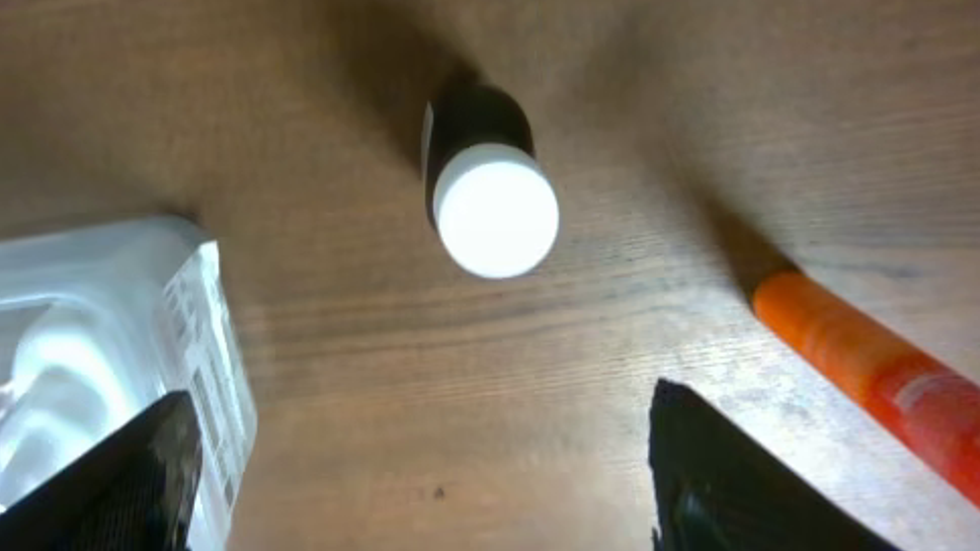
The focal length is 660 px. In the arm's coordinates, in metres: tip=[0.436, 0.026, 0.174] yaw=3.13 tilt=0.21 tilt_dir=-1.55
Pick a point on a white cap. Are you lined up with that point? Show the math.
White cap: at (493, 195)
Spot straight below the gripper: (404, 173)
Error right in the image: about 0.023 m
Error up in the image: about 0.017 m (as if seen from straight overhead; perspective puts the point's pixel below the landing spot)
Image right, in the arm's axes = (cos(yaw), sin(yaw)) = (cos(3.13), sin(3.13)) = (-1.000, 0.012)
Image up, in the arm's axes = (-sin(yaw), cos(yaw)) = (-0.012, -1.000)
Move = error right * image right + error up * image up = 0.023 * (-1.000, 0.012) + 0.017 * (-0.012, -1.000) = (-0.023, -0.017) m
Target = tip + move = (0.436, 0.026) + (-0.023, -0.017) = (0.413, 0.009) m
Distance to move = sqrt((-0.023)^2 + (-0.017)^2) = 0.029 m
Lined up (within 0.02 m)? 0.029 >= 0.02, so no
